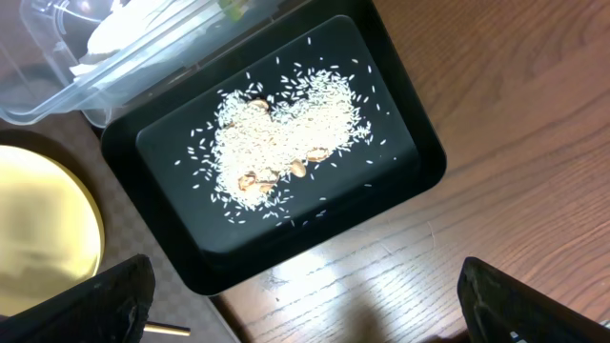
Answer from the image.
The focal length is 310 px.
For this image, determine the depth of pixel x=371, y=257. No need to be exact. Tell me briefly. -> The depth of pixel x=371, y=257 is 328 mm.
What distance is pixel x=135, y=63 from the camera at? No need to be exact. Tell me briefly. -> In camera coordinates, pixel x=135, y=63 has a depth of 282 mm.
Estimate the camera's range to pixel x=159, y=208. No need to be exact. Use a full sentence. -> From the viewpoint of this photo, pixel x=159, y=208 is 314 mm away.
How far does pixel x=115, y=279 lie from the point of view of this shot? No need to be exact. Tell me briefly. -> The camera sees pixel x=115, y=279 at a depth of 78 mm.
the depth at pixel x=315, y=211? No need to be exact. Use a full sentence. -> The distance from the camera to pixel x=315, y=211 comes out to 319 mm.
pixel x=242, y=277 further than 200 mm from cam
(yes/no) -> Yes
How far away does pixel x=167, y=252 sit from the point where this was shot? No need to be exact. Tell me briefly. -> Along the camera's viewing axis, pixel x=167, y=252 is 296 mm out.
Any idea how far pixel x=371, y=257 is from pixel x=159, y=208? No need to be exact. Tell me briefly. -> The 3D distance between pixel x=371, y=257 and pixel x=159, y=208 comes to 226 mm.
